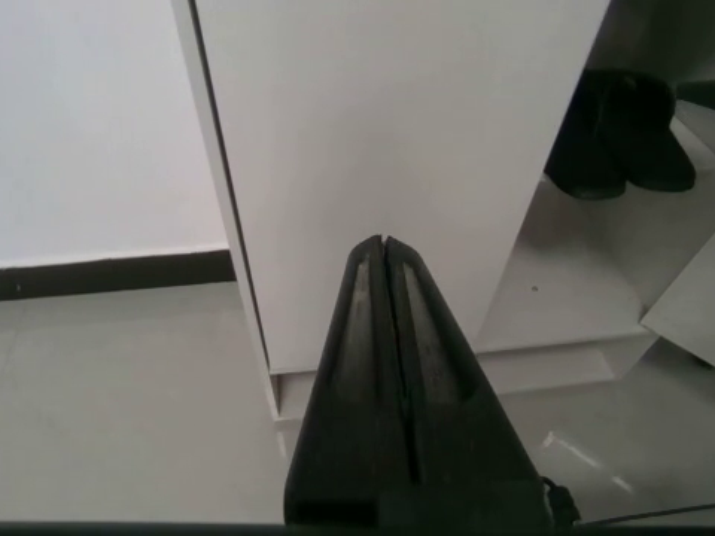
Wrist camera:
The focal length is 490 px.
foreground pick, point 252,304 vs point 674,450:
point 252,304
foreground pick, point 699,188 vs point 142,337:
point 699,188
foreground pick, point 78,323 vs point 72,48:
point 72,48
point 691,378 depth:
66.9 cm
